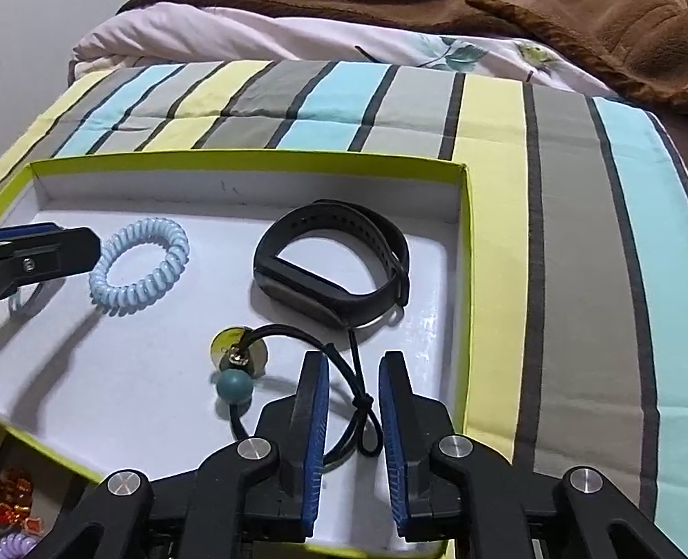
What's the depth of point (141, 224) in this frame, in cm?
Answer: Approximately 20.0 cm.
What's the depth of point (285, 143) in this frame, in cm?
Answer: Approximately 24.6 cm.
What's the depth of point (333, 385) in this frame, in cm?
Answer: Approximately 15.0 cm.
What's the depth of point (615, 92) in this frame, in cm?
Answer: Approximately 33.4 cm.
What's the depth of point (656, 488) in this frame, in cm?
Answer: Approximately 10.7 cm.
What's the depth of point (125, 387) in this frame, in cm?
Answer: Approximately 15.4 cm.
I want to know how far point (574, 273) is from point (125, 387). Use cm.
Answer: Approximately 19.8 cm.
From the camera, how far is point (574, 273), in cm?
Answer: Approximately 17.0 cm.
